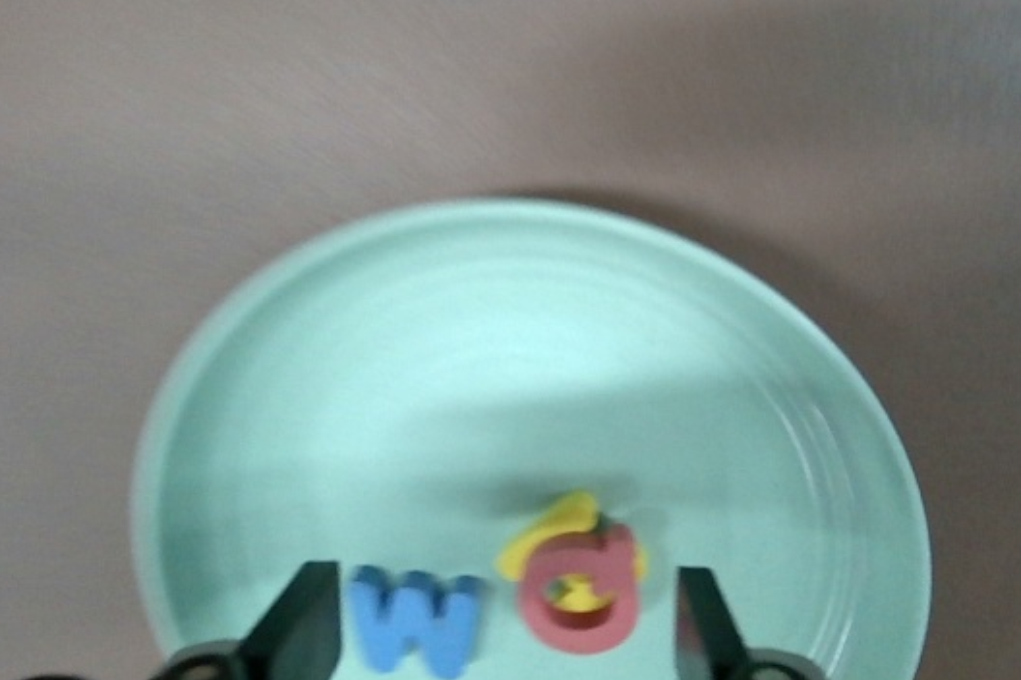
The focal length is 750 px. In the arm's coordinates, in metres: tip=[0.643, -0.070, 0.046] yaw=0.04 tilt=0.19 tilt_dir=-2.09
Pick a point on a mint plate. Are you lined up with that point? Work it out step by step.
Mint plate: pixel (318, 383)
Where the gripper would land: (531, 530)
Error right in the image ≈ -0.057 m
Error up in the image ≈ 0.039 m
Image right, in the arm's axes = (cos(yaw), sin(yaw)) = (cos(0.04), sin(0.04)) = (0.999, 0.040)
Image up, in the arm's axes = (-sin(yaw), cos(yaw)) = (-0.040, 0.999)
Move = error right × image right + error up × image up = -0.057 × (0.999, 0.040) + 0.039 × (-0.040, 0.999) = (-0.059, 0.037) m
Goal = tip + move = (0.643, -0.070) + (-0.059, 0.037) = (0.584, -0.033) m
Length of the move = √((-0.059)² + 0.037²) = 0.070 m
Lined up (within 0.02 m)? 0.070 ≥ 0.02, so no
